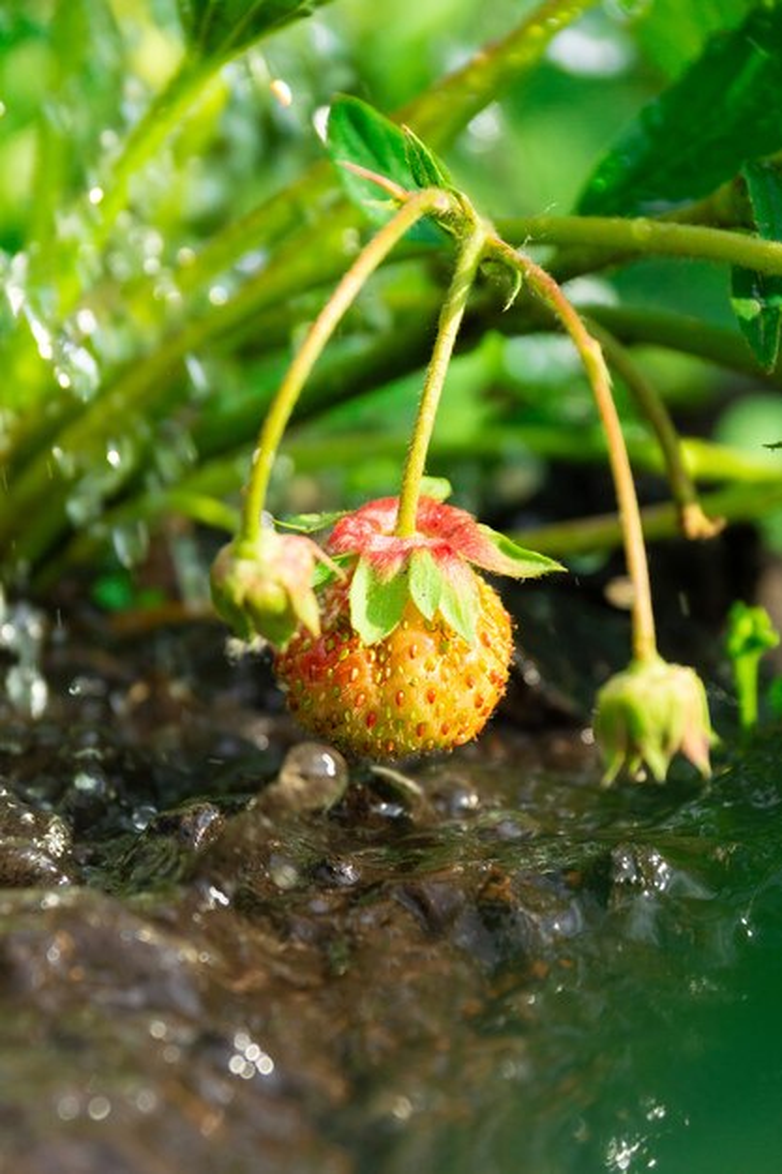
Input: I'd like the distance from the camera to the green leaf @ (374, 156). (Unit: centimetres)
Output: 25.7 centimetres
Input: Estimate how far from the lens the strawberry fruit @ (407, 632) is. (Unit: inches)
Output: 9.6 inches
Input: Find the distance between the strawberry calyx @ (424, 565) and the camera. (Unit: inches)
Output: 9.5 inches
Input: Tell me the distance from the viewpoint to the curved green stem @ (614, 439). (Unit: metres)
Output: 0.235 metres
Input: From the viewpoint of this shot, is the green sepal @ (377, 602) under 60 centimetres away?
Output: yes
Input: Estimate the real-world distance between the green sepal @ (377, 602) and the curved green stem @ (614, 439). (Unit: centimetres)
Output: 2.9 centimetres
